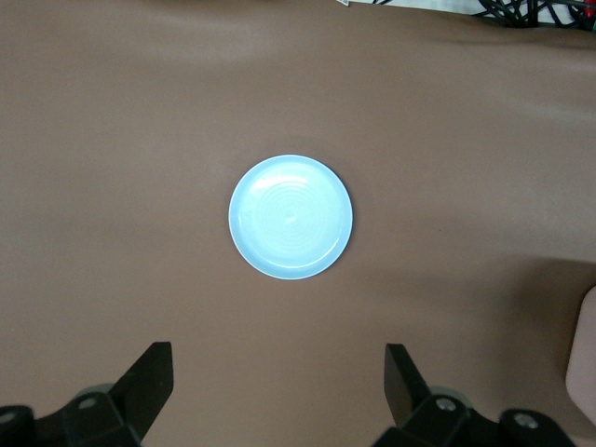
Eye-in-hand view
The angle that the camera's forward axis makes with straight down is 9°.
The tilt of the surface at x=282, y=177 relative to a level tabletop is 7°.
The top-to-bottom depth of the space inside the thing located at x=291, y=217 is 1.1 centimetres.
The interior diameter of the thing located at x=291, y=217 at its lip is 17.2 centimetres.
